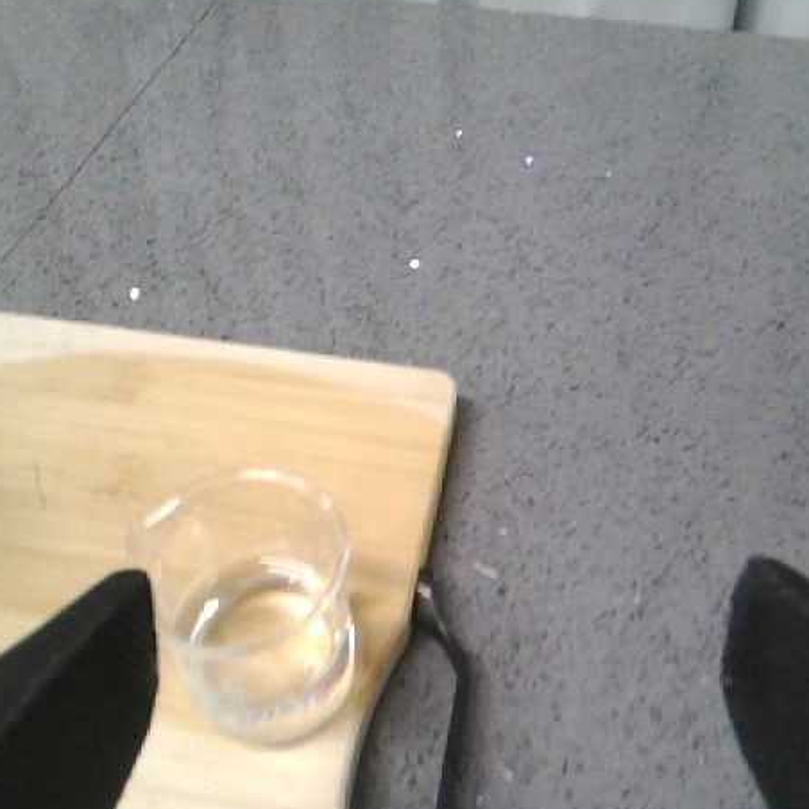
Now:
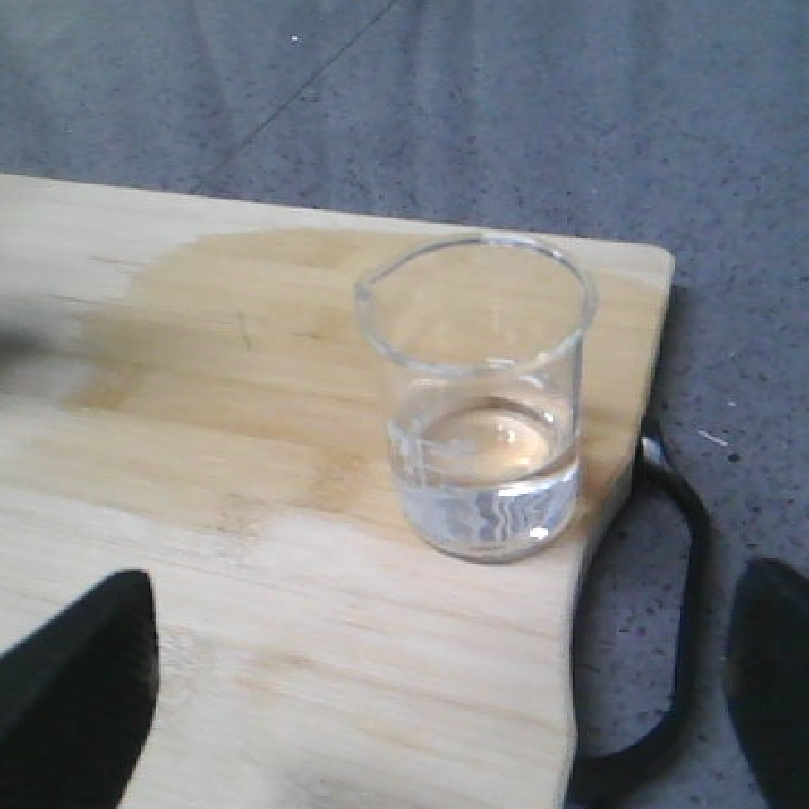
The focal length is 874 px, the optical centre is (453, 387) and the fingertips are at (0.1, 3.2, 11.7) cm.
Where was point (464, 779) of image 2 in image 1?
out of view
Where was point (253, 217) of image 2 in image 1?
[47, 338]
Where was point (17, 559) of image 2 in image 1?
out of view
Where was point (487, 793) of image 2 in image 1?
out of view
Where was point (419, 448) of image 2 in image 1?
[201, 661]
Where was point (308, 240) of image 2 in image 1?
[104, 368]
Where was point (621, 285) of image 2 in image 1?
[407, 419]
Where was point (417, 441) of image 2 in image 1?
[200, 652]
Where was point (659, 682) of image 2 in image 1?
out of view
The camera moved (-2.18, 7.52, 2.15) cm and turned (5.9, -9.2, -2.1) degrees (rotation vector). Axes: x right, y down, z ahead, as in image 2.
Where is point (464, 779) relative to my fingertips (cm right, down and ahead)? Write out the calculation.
In image 1: out of view, so can't triangulate
Depth by eye: about 16.3 cm
Right of the camera = (x - centre x) * depth / focal length = (464 - 453) * 16.3 / 874 = 0.2 cm
Down from the camera = (y - centre y) * depth / focal length = (779 - 387) * 16.3 / 874 = 7.3 cm
Offset = (right, down, depth) - fingertips = (0.2, 7.3, 16.3) - (0.1, 3.2, 11.7) = (0.1, 4.1, 4.6) cm
Between the fingers? no
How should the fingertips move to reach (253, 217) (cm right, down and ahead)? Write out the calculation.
In image 1: (47, 338)
Lens distortion: small
Without the rotation = (47, 338) rotated by (-5.9, 9.2, 2.1) degrees = (208, 417)
Disparity in y = 417 - 217 = 200 px
Pixels from centre = 417 - 387 = 30 px
Depth = (focal length * move down - pixels from centre * move ahead) / disparity = (874 * 7.52 - 30 * 2.15) / 200 = (6572.48 - 64.5) / 200 = 6507.98 / 200 = 32.5 cm
Right of the camera = (x - centre x) * depth / focal length = (253 - 453) * 32.5 / 874 = -7.4 cm
Down from the camera = (y - centre y) * depth / focal length = (217 - 387) * 32.5 / 874 = -6.3 cm
Offset = (right, down, depth) - fingertips = (-7.4, -6.3, 32.5) - (0.1, 3.2, 11.7) = (-7.5, -9.5, 20.8) cm
Between the fingers? no
